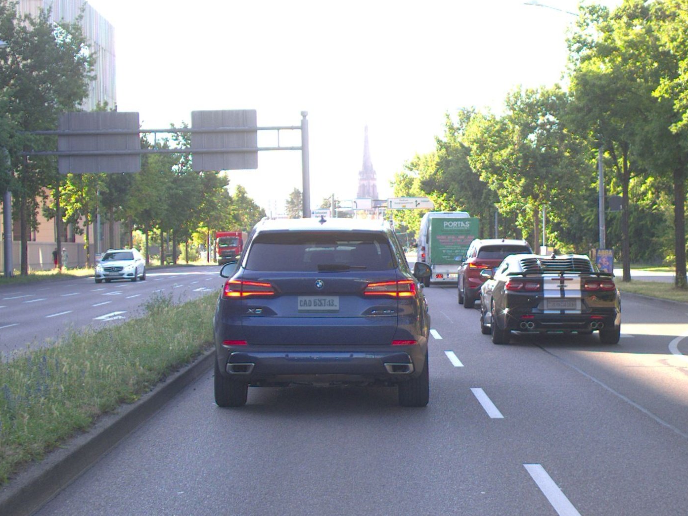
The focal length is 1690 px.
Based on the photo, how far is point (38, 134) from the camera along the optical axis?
250ft

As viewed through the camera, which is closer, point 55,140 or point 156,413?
point 156,413

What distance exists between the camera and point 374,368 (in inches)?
562

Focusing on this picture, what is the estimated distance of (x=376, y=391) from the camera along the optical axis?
1472 cm

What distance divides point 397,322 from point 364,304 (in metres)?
0.32

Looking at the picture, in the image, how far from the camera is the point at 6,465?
10.1 m

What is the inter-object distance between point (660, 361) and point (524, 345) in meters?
3.68

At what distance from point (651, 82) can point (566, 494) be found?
39.8m

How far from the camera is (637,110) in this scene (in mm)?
47039

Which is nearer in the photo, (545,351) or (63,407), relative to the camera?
(63,407)

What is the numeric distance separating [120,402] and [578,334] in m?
12.0

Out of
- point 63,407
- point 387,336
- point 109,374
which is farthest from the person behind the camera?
point 109,374

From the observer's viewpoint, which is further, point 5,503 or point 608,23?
point 608,23

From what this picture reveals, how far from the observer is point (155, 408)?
566 inches

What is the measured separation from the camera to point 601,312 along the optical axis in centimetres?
2375

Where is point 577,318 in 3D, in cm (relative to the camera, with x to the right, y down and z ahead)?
(330, 84, 2383)

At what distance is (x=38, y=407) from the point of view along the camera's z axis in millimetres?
12703

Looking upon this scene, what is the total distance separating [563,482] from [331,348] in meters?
3.75

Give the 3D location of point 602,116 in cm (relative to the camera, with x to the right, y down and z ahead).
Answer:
(734, -401, 4800)

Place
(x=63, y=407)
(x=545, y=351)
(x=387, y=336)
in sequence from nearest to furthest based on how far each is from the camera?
(x=63, y=407)
(x=387, y=336)
(x=545, y=351)

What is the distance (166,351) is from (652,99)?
3018cm

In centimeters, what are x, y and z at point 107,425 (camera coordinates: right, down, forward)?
(-174, 122, 1253)

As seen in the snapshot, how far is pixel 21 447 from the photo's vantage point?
11.0m
